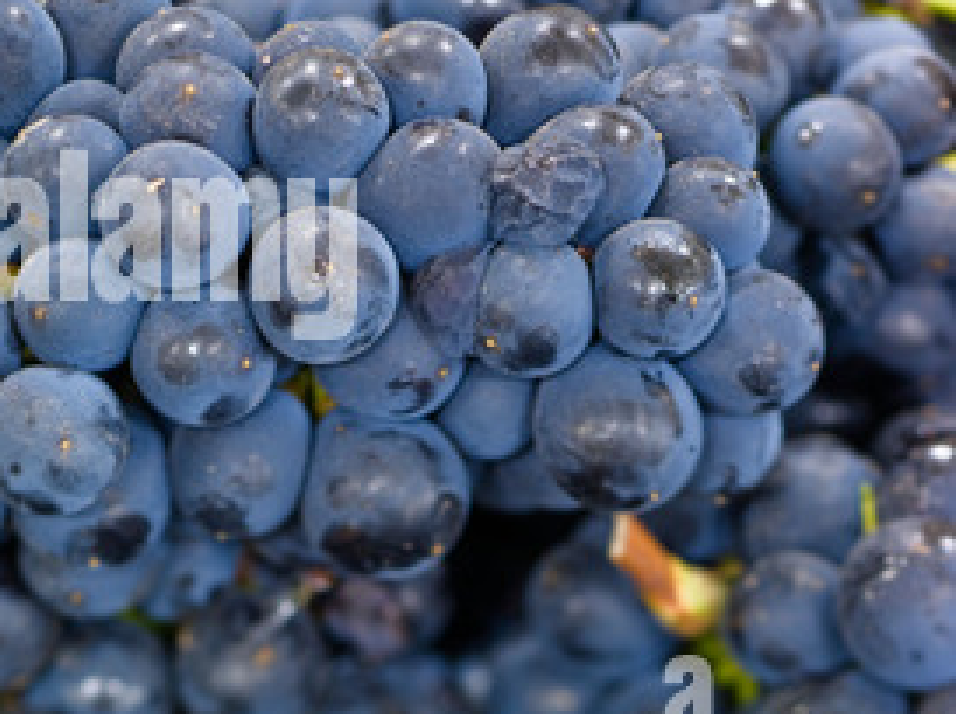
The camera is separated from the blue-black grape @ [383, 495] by 22 cm.
